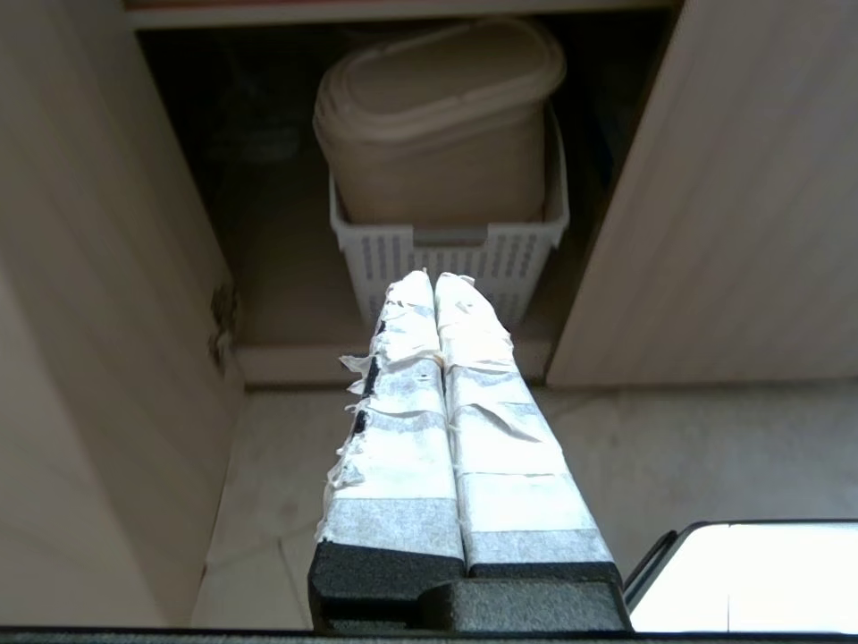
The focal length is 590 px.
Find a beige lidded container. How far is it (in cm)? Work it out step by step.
Position in the image: (438, 125)
Edge pixels: (315, 122), (542, 122)
Apparent span = 542 - 315 = 227 px
Real span ≈ 22.7 cm
Distance = focal length · real span / apparent span = 590 · 22.7 / 227 = 59.0 cm
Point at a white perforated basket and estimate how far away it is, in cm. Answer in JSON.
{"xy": [450, 255], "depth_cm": 65.4}
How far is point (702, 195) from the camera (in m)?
0.484
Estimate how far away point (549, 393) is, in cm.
80.7
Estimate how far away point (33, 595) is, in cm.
37.4
